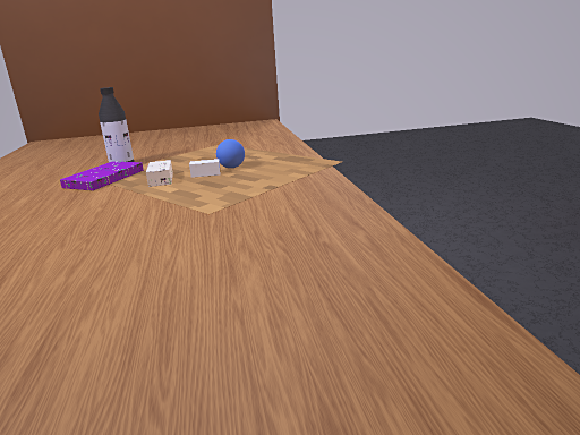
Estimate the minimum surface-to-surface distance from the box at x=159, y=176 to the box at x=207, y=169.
0.041 m
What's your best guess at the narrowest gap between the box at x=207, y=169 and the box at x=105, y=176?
0.146 m
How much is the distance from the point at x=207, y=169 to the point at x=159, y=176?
0.107 m
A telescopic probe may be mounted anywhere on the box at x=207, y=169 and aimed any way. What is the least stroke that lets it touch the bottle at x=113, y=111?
0.216 m
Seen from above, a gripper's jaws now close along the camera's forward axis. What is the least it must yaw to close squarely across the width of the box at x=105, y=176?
68 degrees
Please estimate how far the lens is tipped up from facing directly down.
69 degrees
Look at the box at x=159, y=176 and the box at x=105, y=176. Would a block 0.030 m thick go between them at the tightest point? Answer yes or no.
Yes
